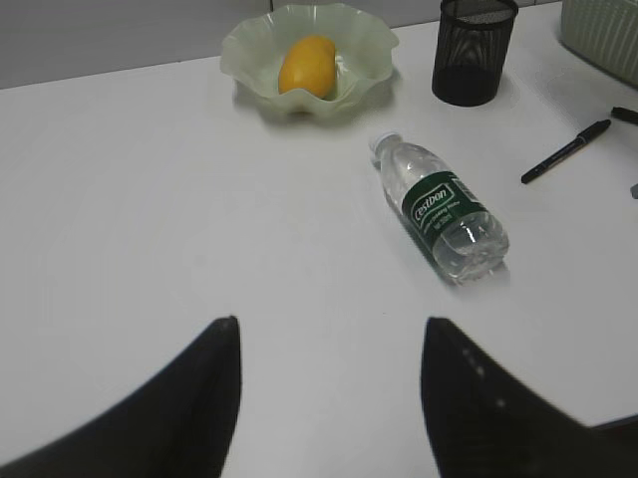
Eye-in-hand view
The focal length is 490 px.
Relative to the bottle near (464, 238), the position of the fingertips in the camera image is lower.
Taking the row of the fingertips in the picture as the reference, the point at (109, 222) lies above it.
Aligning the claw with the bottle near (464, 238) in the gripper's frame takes 0.112 m right and 0.080 m down.
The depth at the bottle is 0.393 m.
